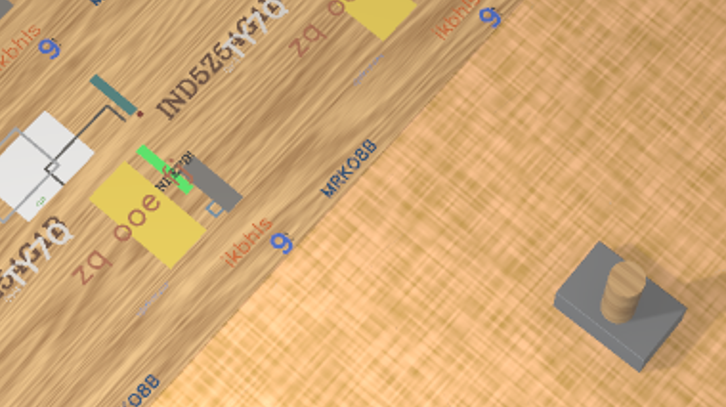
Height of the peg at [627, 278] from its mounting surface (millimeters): 59 millimeters
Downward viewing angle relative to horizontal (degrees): 71 degrees
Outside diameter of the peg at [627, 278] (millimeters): 21 millimeters
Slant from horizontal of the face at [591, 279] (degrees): 0 degrees
